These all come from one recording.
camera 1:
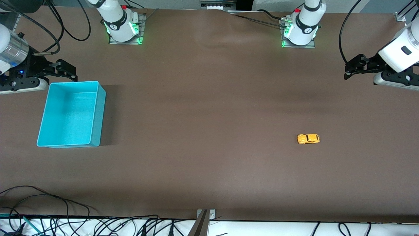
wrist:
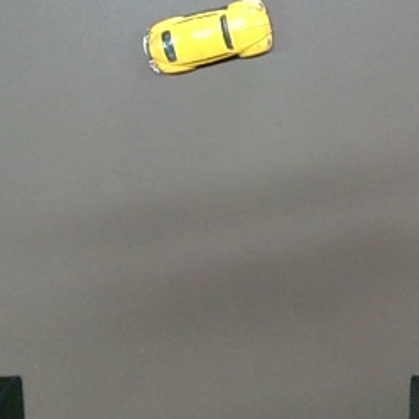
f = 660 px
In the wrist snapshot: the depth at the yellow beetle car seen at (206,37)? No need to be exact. 55 centimeters.
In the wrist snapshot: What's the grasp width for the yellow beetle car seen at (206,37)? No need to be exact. 4 centimeters.
